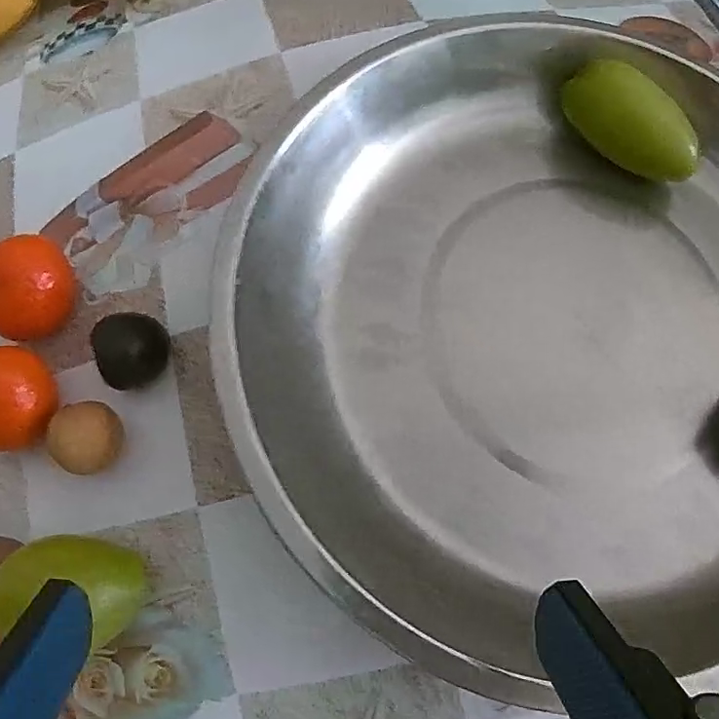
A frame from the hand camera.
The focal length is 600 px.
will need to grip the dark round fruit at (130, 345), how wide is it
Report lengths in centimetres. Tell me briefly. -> I'd estimate 2.6 cm.
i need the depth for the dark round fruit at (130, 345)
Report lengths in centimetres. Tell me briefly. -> Around 18.8 cm.
